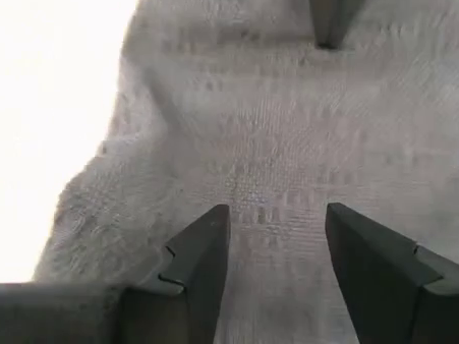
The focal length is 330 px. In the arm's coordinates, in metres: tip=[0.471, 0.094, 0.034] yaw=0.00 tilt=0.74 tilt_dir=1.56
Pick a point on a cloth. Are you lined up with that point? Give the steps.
Cloth: at (410, 125)
Where the gripper would land if it went straight down: (274, 241)
Offset right in the image ≈ 0.070 m
Offset up in the image ≈ 0.057 m
Image right, in the arm's axes = (cos(yaw), sin(yaw)) = (cos(0.00), sin(0.00)) = (1.000, 0.000)
Image up, in the arm's axes = (-sin(yaw), cos(yaw)) = (0.000, 1.000)
Move = offset right × image right + offset up × image up = 0.070 × (1.000, 0.000) + 0.057 × (0.000, 1.000) = (0.070, 0.057) m
New position = tip + move = (0.471, 0.094) + (0.070, 0.057) = (0.541, 0.151) m
Distance to move = √(0.070² + 0.057²) = 0.090 m
Lined up (within 0.02 m)? 0.090 ≥ 0.02, so no
